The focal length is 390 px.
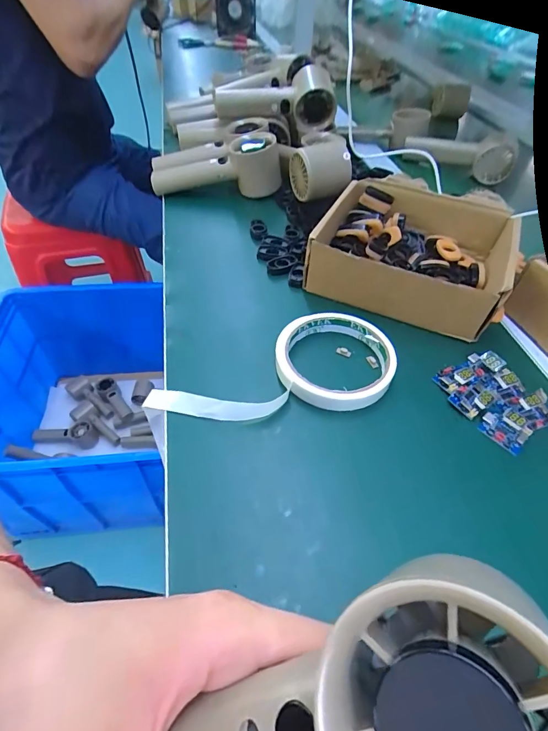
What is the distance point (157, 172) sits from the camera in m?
0.474

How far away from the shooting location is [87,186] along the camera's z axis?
2.588 feet

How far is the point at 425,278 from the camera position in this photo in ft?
0.994

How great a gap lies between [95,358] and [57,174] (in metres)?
0.499

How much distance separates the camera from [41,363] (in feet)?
3.303

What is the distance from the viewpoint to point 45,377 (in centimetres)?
101.8

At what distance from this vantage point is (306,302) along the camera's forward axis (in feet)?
1.211

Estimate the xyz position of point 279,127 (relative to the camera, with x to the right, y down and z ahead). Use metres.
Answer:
(0.008, -0.328, 0.531)

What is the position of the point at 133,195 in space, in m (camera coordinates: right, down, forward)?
(-0.303, -0.366, 0.829)

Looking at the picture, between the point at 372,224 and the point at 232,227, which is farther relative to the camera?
the point at 232,227

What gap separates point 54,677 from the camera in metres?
0.116

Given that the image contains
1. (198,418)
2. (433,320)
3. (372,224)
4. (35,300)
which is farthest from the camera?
(35,300)

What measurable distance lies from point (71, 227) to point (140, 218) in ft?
0.525

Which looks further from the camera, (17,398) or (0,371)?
(17,398)

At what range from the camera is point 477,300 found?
30.4 centimetres

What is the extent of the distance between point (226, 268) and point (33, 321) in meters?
0.765

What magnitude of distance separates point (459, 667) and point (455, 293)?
274 mm

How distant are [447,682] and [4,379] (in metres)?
0.977

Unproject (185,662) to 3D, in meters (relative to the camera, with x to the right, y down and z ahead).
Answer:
(-0.027, 0.090, 0.117)

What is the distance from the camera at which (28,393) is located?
971 millimetres

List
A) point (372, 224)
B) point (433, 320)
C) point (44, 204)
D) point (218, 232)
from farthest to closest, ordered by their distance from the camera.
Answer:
point (44, 204)
point (218, 232)
point (372, 224)
point (433, 320)

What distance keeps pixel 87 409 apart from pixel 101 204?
0.504 m
